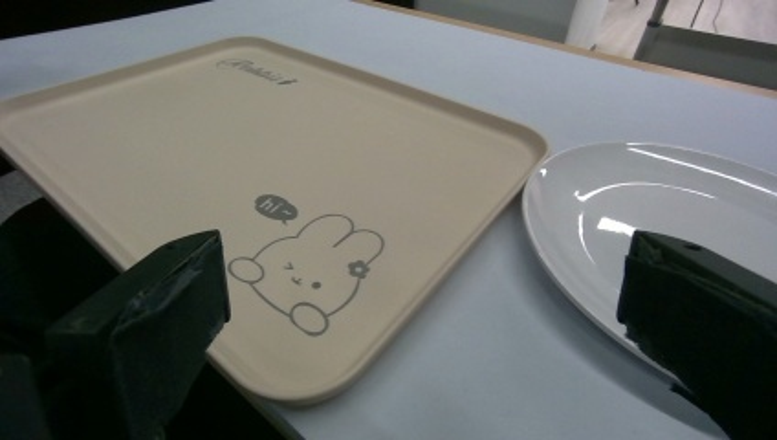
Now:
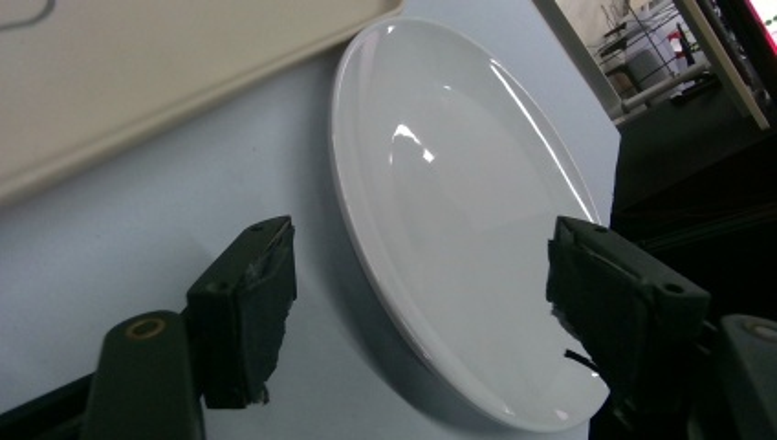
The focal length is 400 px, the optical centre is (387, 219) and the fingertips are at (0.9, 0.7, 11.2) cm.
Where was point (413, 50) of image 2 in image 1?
[569, 173]
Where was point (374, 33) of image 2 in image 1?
[535, 179]
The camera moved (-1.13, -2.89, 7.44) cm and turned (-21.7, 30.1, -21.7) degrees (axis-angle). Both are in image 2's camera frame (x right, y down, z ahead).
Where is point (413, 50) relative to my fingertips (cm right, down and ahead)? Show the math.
Same point in image 1: (569, 173)
Lens distortion: small
With the camera's turn undone = (569, 173) rotated by (21.7, -30.1, 21.7) degrees = (389, 52)
Disparity in x = 389 - 413 = -24 px
Pixels from centre = 389 - 387 = 2 px
Depth = (focal length * move right - pixels from centre * move ahead) / disparity = (400 * (-1.13) - 2 * 7.44) / (-24) = (-452 - 14.88) / (-24) = -466.88 / (-24) = 19.5 cm
Right of the camera = (x - centre x) * depth / focal length = (413 - 387) * 19.5 / 400 = 1.3 cm
Down from the camera = (y - centre y) * depth / focal length = (50 - 219) * 19.5 / 400 = -8.2 cm
Offset = (right, down, depth) - fingertips = (1.3, -8.2, 19.5) - (0.9, 0.7, 11.2) = (0.4, -8.9, 8.3) cm
Is that point where the fingertips would close? no
